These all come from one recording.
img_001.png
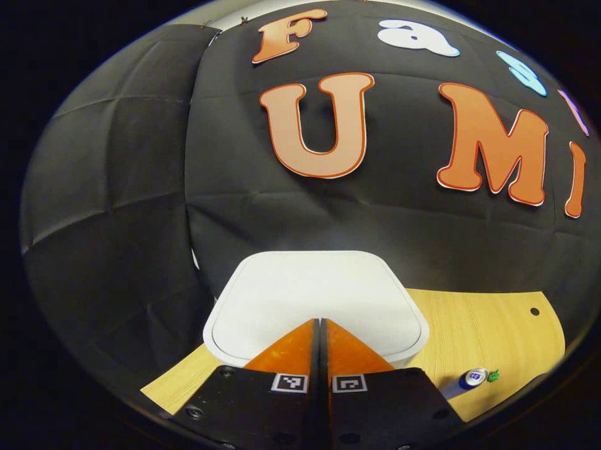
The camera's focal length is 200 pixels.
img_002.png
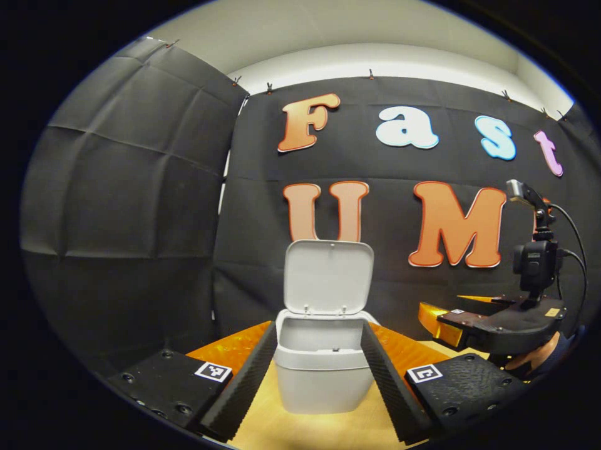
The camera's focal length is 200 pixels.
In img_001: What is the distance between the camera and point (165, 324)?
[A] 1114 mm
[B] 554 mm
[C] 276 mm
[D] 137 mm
[B] 554 mm
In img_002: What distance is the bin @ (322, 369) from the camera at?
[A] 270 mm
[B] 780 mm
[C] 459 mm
[A] 270 mm
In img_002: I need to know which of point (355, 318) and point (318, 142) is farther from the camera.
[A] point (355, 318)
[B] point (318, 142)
[B] point (318, 142)
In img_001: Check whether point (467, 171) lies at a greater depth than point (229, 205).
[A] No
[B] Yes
[A] No
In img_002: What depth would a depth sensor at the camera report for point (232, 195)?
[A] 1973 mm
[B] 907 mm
[B] 907 mm
